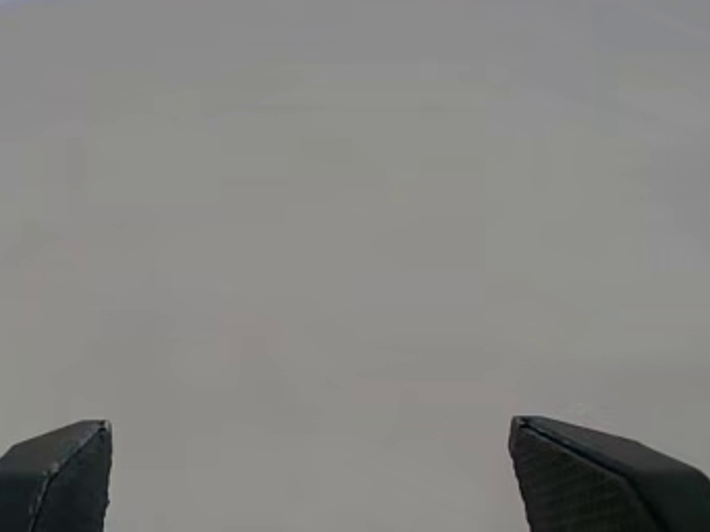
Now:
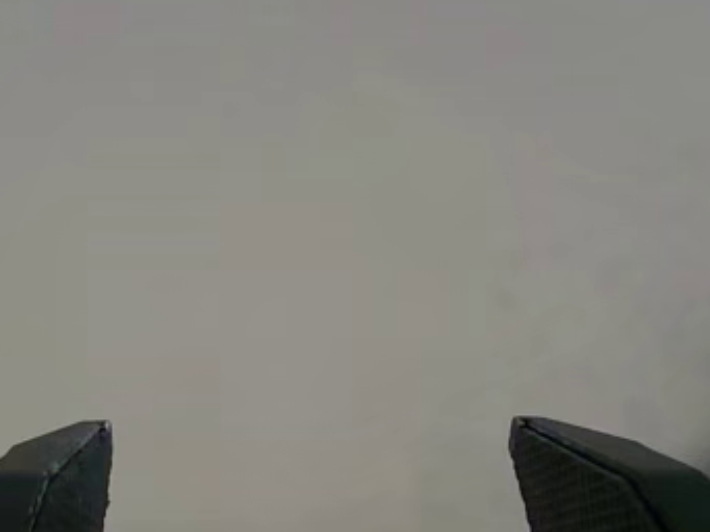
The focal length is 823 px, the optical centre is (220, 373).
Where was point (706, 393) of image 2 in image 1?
out of view
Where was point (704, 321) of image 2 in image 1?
out of view
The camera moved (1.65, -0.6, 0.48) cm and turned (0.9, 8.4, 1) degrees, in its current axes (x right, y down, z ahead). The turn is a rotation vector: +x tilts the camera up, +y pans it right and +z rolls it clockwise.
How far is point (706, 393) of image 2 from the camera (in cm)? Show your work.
Match in image 1: out of view, so can't triangulate
Depth ~ 22.4 cm
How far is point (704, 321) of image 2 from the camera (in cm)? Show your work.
Match in image 1: out of view, so can't triangulate
Depth ~ 24.4 cm
